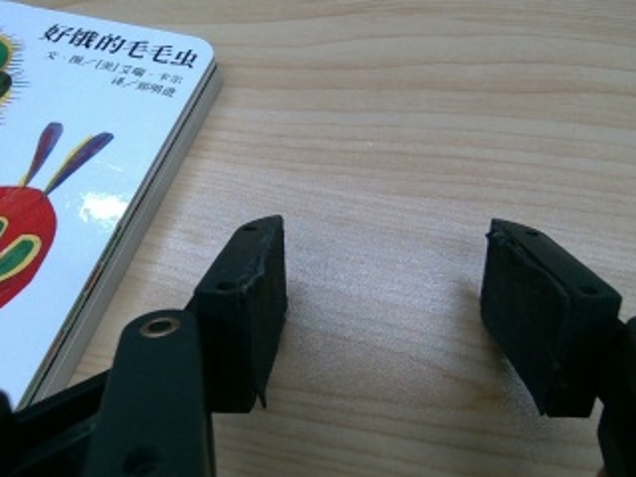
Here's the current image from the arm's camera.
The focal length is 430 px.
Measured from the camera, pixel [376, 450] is 9.1 centimetres away.
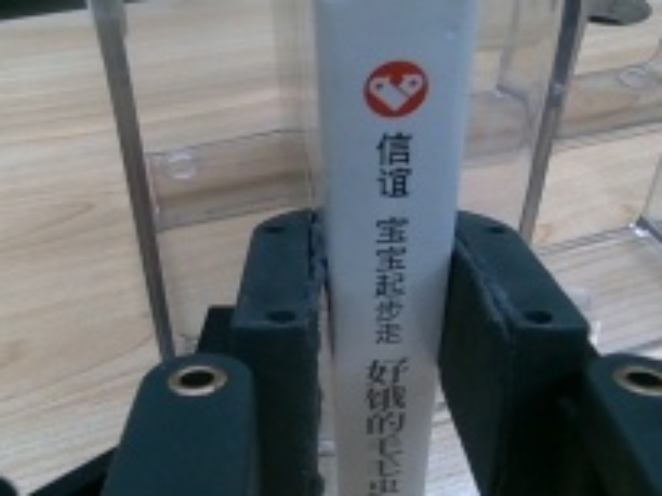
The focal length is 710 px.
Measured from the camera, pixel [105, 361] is 20.2 centimetres away.
